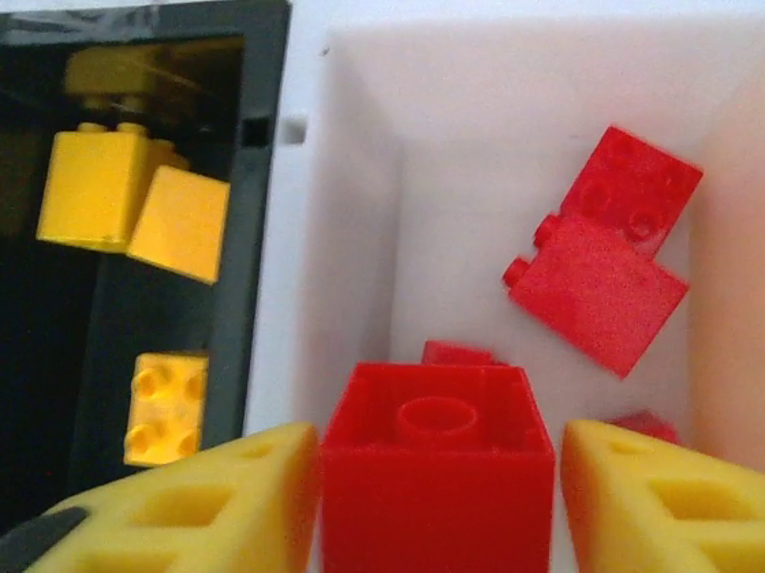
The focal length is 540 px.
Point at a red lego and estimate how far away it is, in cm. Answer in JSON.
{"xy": [439, 457], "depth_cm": 7.5}
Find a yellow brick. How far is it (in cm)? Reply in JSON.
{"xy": [181, 228], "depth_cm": 17.3}
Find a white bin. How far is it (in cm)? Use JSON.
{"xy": [444, 112], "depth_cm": 15.8}
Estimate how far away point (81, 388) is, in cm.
20.5
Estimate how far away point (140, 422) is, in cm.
15.9
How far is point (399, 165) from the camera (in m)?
0.185
